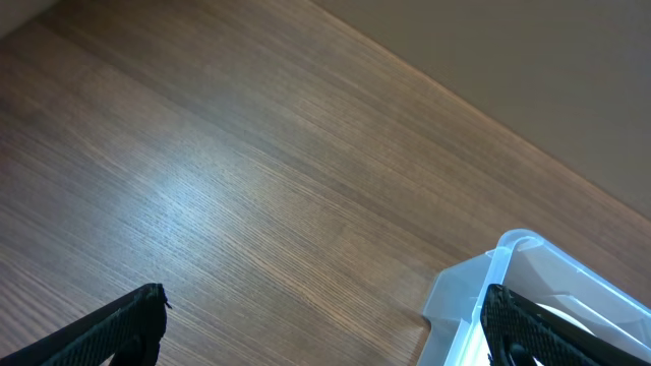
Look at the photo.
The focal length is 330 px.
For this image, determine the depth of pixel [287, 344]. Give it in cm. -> about 34.1 cm
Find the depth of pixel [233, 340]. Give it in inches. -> about 13.1 in
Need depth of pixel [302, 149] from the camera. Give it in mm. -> about 422 mm
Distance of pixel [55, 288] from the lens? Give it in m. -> about 0.317 m
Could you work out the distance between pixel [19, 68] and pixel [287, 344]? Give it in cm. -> about 44.3 cm
